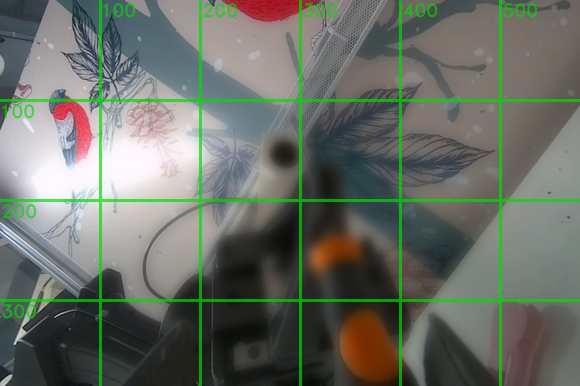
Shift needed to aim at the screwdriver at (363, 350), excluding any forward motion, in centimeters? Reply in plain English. For a straight-on approach to the screwdriver at (363, 350), shift the end effector 1.6 cm right and 0.2 cm down.
